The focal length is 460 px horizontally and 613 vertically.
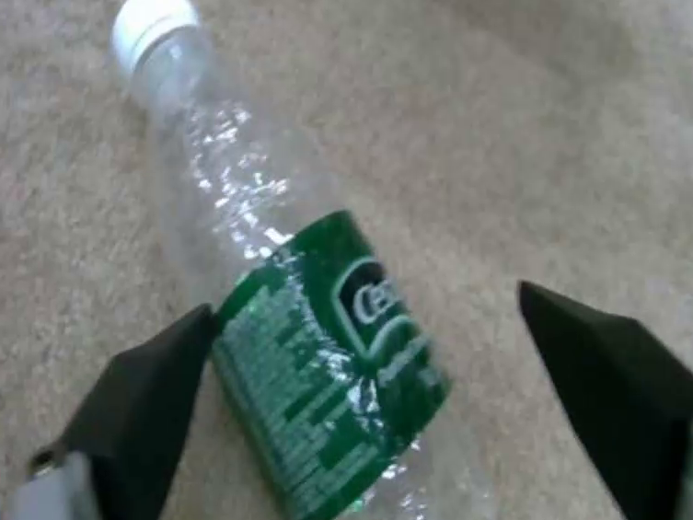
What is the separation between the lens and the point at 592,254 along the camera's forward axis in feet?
0.814

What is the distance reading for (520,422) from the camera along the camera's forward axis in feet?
0.649

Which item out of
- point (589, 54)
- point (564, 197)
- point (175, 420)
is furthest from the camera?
point (589, 54)

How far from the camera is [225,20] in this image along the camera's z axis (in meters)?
0.203

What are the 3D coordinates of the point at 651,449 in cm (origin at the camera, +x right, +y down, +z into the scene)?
(5.9, 2.8, 8.9)

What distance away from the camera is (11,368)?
0.440 feet

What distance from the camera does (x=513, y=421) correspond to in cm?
19.7

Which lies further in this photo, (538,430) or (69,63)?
(538,430)

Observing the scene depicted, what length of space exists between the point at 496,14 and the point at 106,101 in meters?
0.225

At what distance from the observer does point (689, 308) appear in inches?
10.45

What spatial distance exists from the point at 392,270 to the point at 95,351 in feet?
0.380

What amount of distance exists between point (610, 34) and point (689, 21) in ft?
0.360

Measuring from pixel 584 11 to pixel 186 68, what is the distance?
287 mm

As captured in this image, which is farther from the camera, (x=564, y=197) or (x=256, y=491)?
(x=564, y=197)

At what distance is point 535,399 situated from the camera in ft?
0.670

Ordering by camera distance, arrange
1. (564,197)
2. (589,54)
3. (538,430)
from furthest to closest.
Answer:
1. (589,54)
2. (564,197)
3. (538,430)

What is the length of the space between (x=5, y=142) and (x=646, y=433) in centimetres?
19.6

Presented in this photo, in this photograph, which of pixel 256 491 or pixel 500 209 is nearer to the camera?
pixel 256 491

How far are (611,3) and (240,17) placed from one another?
0.283 m

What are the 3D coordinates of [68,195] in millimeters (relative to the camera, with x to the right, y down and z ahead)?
(-98, -17, 155)

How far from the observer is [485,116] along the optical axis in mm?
249

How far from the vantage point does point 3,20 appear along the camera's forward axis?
0.164m

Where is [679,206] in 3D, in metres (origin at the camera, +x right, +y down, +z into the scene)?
(0.211, -0.025, 0.292)
